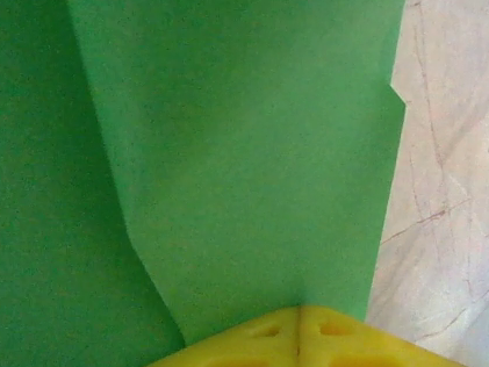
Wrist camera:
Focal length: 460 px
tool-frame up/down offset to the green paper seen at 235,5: Up by 6.4 cm.
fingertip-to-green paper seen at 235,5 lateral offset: Left by 0.8 cm.
